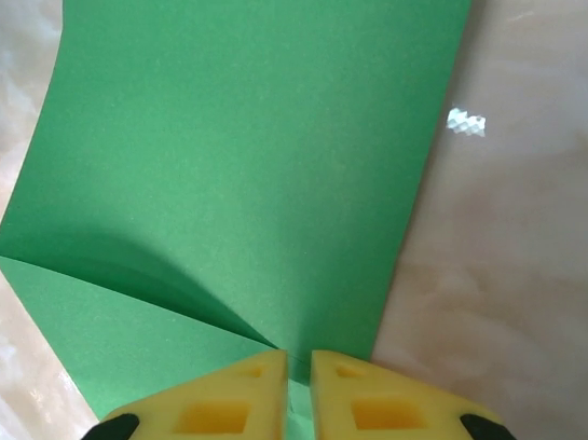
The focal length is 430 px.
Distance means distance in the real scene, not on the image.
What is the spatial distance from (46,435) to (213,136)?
0.150m

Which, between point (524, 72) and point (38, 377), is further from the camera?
point (38, 377)

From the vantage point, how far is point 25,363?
160 mm

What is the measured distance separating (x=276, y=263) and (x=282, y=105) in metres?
0.033

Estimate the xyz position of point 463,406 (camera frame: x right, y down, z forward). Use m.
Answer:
(0.026, 0.029, 0.066)

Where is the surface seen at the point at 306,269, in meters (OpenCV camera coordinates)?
(0.003, 0.010, 0.088)

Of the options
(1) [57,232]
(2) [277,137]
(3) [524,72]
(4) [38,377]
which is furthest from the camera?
(4) [38,377]

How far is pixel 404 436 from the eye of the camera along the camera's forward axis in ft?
0.194

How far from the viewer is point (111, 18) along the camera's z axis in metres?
0.095

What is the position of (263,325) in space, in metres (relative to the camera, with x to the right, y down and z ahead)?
(-0.007, 0.024, 0.096)

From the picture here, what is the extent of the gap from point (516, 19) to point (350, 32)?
2.6cm

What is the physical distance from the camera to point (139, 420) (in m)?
0.064

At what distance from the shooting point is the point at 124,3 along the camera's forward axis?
92mm

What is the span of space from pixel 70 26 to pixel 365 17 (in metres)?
0.075

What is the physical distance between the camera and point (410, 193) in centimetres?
7.4

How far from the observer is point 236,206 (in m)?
0.092

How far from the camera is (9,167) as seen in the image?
13.1 centimetres

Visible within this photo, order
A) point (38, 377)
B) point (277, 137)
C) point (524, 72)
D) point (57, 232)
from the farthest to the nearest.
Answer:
point (38, 377)
point (57, 232)
point (277, 137)
point (524, 72)

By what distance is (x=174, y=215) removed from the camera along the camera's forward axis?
0.100m

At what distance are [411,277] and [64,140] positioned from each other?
0.095m

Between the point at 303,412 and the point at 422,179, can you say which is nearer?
the point at 422,179

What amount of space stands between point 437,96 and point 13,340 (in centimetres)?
17.0

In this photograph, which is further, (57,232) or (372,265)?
(57,232)
